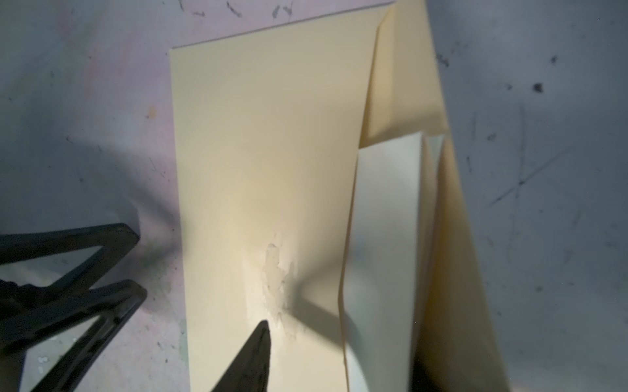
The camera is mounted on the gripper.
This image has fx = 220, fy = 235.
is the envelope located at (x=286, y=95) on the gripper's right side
No.
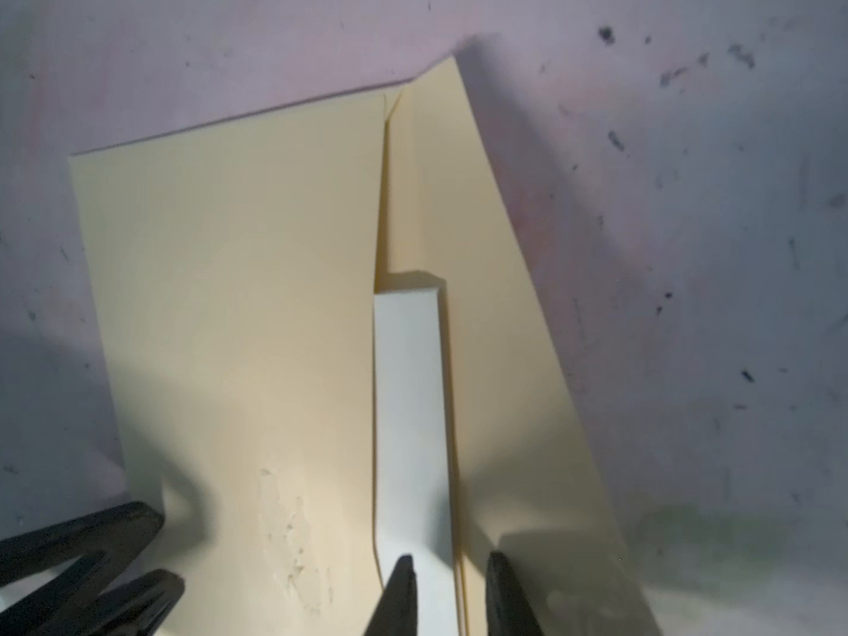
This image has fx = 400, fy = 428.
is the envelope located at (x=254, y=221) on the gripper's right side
No.
